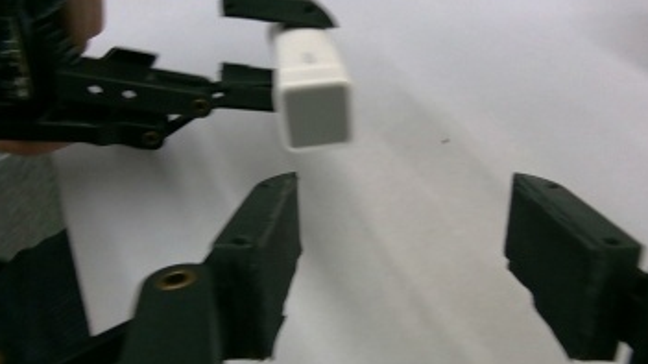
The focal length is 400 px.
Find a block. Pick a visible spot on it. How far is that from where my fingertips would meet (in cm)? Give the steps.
Where the fingertips would meet: at (400, 198), depth ≈ 11.2 cm
Block: at (312, 97), depth ≈ 11.5 cm
Forward = object depth − fingertip depth = 11.5 − 11.2 = 0.3 cm
Right of the fingertips ≈ -2.5 cm
Down from the fingertips ≈ -2.9 cm
Straight-line distance = √(forward² + right² + down²) = √(0.3² + (-2.5)² + (-2.9)²) = 3.8 cm
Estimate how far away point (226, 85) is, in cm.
14.7
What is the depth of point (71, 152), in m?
0.233
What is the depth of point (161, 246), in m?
0.195
